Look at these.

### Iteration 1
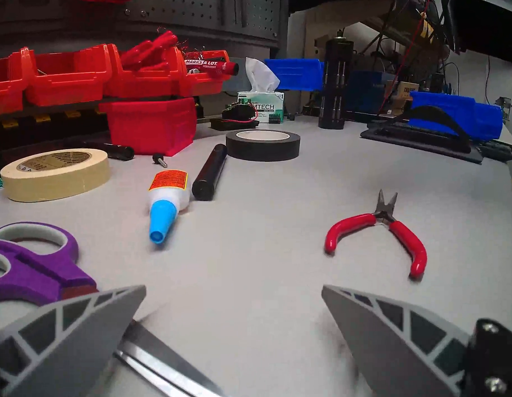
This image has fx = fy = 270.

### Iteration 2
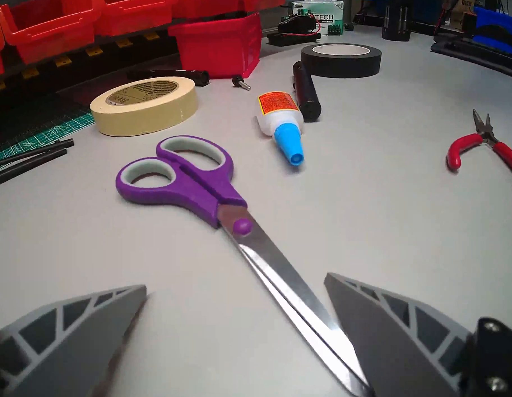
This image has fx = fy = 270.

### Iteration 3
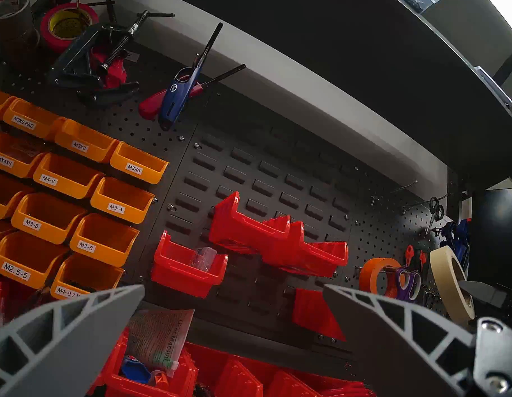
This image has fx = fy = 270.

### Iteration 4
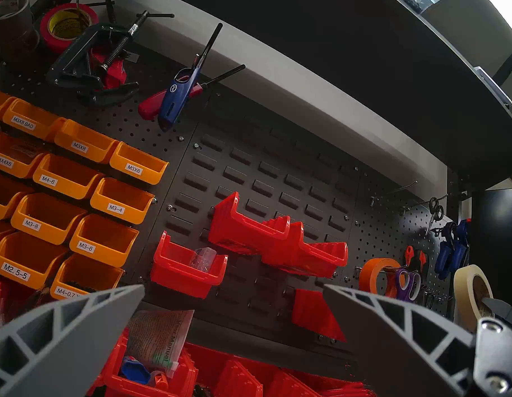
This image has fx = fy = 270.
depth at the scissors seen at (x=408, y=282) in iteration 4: 59.5 cm
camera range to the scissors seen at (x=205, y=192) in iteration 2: 15.8 cm
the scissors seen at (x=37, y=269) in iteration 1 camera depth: 12.8 cm
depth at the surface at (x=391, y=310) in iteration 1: 8.2 cm
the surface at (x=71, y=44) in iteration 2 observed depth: 26.1 cm
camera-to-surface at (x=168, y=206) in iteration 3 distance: 53.8 cm
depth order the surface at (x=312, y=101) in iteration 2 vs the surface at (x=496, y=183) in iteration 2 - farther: the surface at (x=312, y=101) in iteration 2
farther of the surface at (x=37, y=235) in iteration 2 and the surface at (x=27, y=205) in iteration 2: the surface at (x=27, y=205) in iteration 2
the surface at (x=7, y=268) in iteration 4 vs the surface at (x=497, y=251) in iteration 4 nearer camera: the surface at (x=7, y=268) in iteration 4
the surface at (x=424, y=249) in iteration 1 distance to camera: 16.5 cm
